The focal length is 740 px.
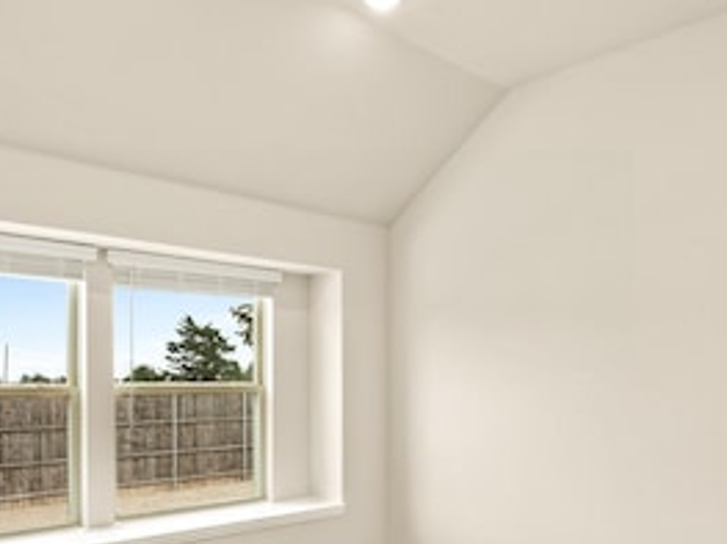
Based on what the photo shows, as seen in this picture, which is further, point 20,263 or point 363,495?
point 363,495

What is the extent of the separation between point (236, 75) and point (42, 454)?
216 centimetres

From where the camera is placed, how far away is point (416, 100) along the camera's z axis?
4.33 metres

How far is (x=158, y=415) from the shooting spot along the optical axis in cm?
429

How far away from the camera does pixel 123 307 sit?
163 inches

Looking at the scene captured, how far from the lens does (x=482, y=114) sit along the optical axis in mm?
4620

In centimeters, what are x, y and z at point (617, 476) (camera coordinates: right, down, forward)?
(131, 106, 368)

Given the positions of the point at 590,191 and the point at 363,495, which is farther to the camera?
the point at 363,495

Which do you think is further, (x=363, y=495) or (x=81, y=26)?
(x=363, y=495)

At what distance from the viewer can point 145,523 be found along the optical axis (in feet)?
13.2

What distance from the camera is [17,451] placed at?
3.73m

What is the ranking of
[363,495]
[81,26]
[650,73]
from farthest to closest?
[363,495] → [650,73] → [81,26]

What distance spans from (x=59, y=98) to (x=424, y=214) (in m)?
2.33

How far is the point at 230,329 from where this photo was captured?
4747 mm

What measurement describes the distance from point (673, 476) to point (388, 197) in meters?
2.46

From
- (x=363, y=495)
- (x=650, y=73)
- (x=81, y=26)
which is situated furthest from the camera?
(x=363, y=495)

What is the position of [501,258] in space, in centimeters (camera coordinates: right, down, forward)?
(82, -5, 442)

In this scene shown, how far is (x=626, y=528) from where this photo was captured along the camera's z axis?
142 inches

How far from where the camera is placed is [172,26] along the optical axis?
3371 millimetres

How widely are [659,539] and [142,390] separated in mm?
2889

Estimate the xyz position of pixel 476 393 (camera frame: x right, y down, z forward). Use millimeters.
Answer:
(694, 761, 4442)

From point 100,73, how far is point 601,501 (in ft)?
10.3

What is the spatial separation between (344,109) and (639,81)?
1511 millimetres
